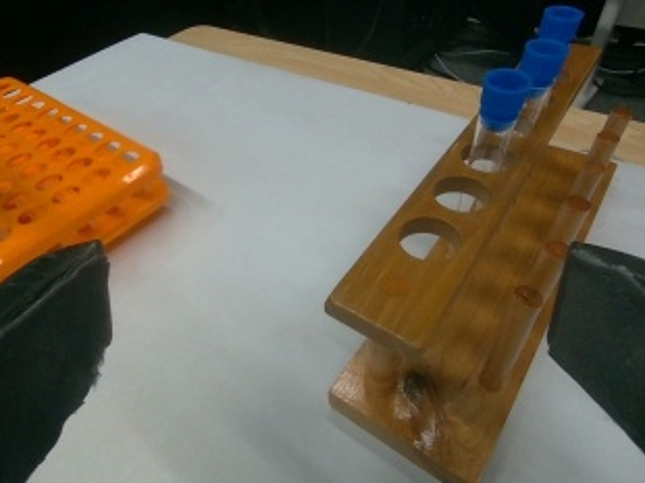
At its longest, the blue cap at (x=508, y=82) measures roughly 0.9 in.
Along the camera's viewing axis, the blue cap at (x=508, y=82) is 6.7 in out.
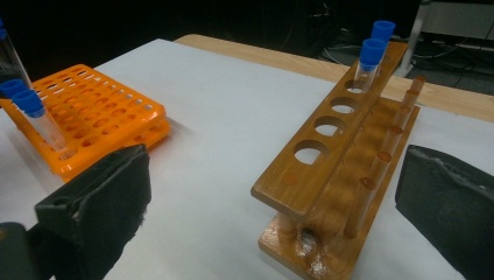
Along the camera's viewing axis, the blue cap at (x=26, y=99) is 7.9 in out.
